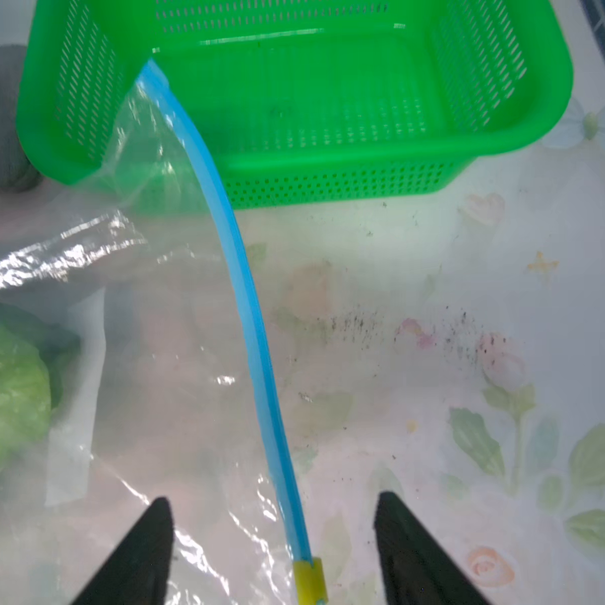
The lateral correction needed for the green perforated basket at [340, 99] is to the right.
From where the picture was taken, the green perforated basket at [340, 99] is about 345 mm away.
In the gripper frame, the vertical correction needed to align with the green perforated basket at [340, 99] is 115 mm up.
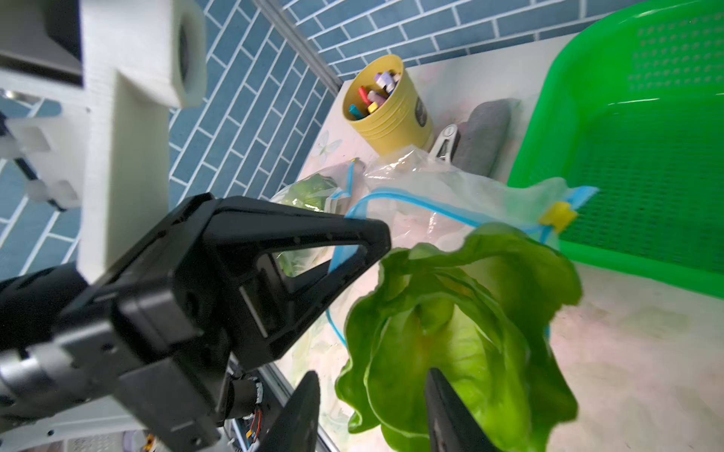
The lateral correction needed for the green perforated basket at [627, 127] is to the right.
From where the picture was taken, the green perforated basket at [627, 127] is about 311 mm away.
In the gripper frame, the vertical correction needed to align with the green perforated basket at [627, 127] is 59 mm up.
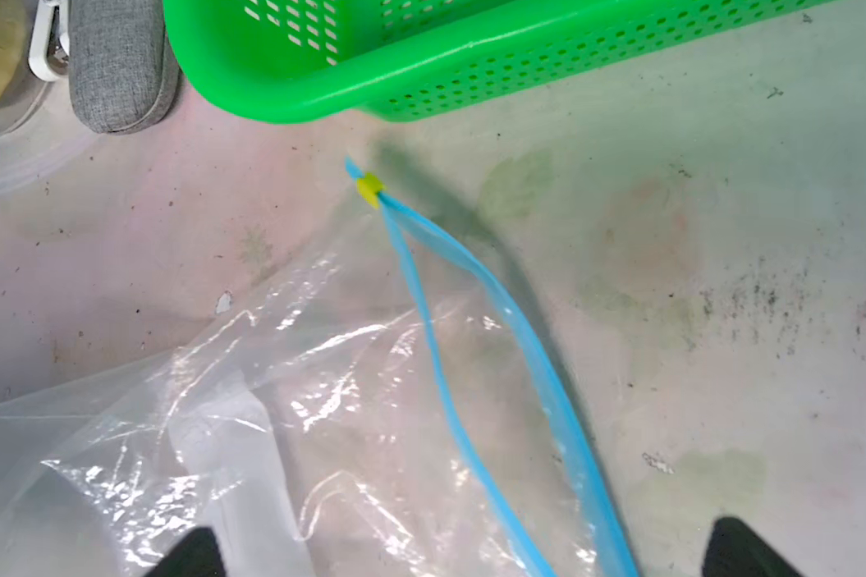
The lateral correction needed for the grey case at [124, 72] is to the left.
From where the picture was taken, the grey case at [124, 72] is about 328 mm away.
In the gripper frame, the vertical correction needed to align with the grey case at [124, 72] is 19 mm up.
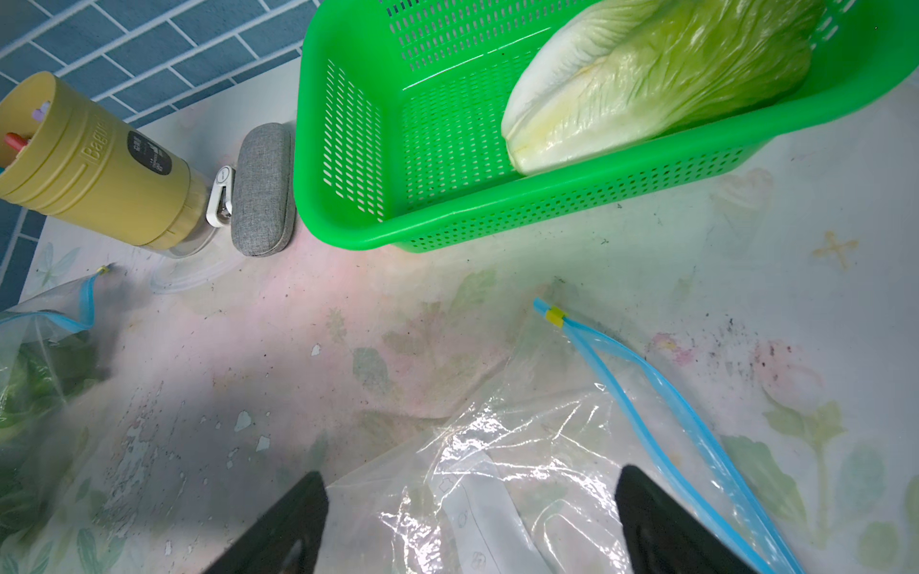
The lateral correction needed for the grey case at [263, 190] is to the left.
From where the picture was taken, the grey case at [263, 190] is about 360 mm away.
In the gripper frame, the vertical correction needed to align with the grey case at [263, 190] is 28 mm up.
